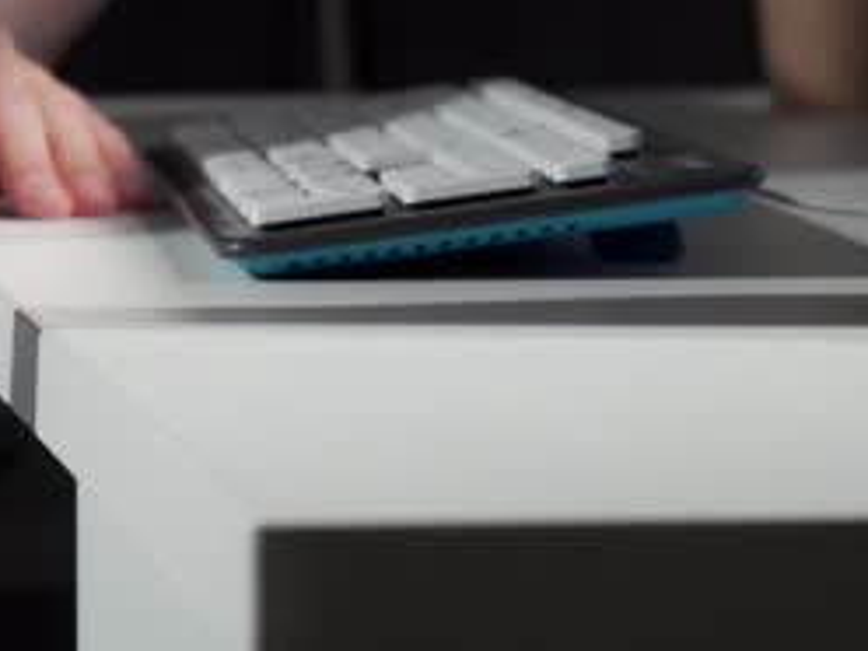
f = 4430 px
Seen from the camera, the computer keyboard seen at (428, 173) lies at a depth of 127.7 centimetres.
